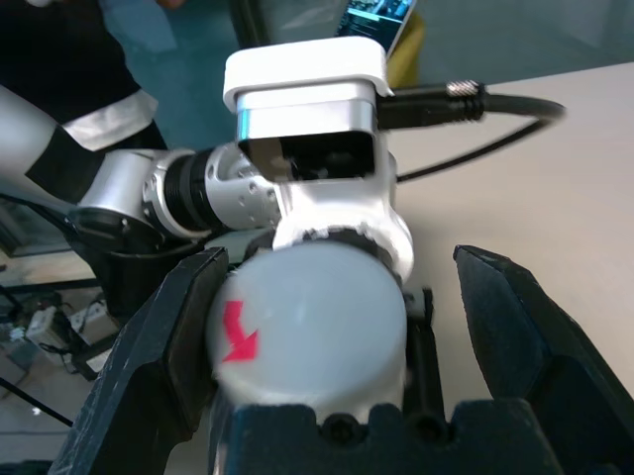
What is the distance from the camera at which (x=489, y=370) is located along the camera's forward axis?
0.098m

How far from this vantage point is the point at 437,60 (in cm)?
87.6

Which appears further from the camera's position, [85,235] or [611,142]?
[611,142]

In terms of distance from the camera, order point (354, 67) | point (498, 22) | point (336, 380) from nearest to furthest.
1. point (336, 380)
2. point (354, 67)
3. point (498, 22)

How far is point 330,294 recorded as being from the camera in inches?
4.08

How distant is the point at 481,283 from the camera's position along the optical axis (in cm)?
10.6

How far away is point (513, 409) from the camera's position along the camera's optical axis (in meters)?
0.061

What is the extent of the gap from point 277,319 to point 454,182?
1.306ft

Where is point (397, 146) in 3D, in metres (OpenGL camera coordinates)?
(0.121, 0.124, -0.543)

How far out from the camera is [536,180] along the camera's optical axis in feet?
1.384

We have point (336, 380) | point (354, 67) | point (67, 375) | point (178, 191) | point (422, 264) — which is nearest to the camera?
point (336, 380)

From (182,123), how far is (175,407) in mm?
1101

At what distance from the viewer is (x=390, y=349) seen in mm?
97

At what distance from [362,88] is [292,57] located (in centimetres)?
2.7

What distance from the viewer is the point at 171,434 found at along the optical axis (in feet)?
0.273

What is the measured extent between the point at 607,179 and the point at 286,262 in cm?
42.9

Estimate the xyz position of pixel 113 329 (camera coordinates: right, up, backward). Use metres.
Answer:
(-0.607, -0.286, -1.199)

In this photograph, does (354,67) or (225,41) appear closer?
(354,67)

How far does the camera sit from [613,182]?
1.288 ft

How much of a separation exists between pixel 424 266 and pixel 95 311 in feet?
3.752

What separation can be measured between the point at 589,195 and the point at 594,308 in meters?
0.154

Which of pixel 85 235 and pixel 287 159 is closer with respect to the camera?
pixel 287 159

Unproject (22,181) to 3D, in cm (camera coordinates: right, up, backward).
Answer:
(-19.7, 3.8, -26.5)
